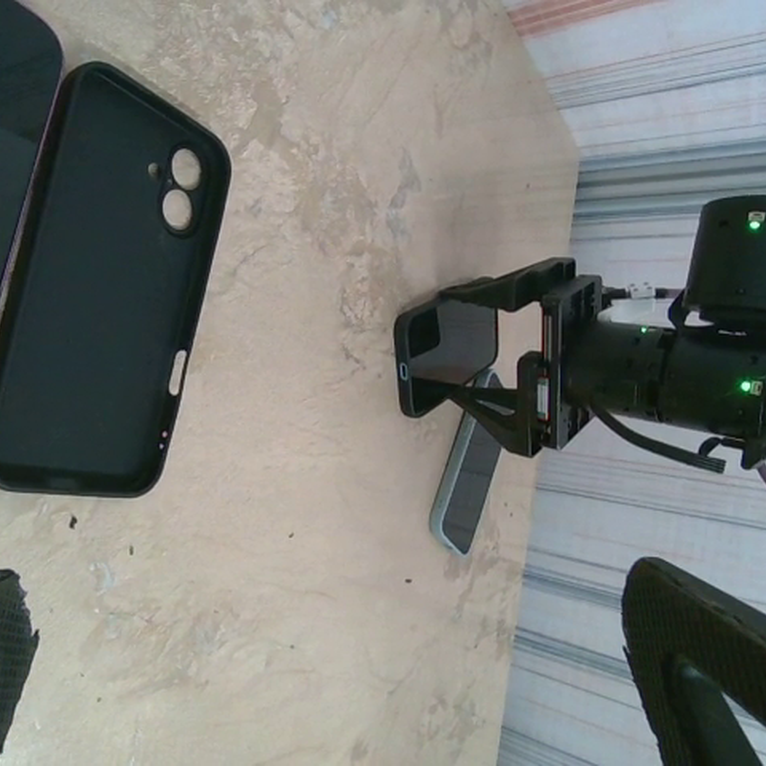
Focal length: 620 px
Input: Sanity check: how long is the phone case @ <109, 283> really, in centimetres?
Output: 15.0 cm
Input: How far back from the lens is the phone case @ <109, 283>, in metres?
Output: 0.229 m
